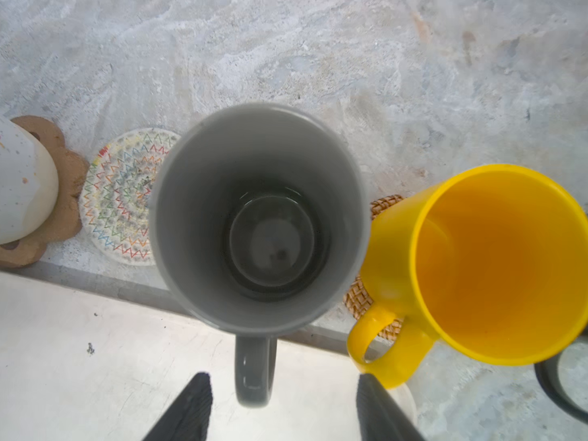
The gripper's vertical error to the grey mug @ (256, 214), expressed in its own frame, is five millimetres up.
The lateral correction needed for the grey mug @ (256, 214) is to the left.
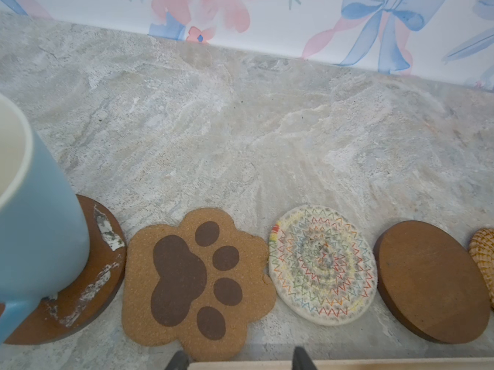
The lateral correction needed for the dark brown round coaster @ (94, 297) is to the left.
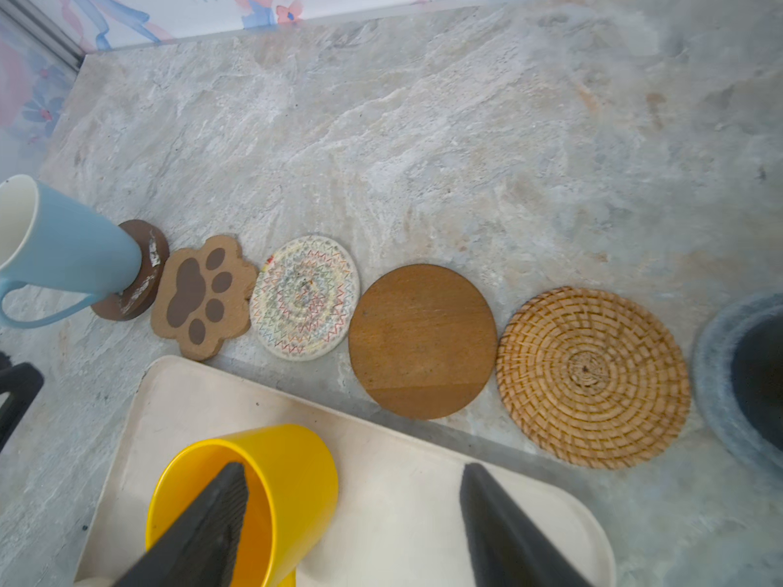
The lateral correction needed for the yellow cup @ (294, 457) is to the left.
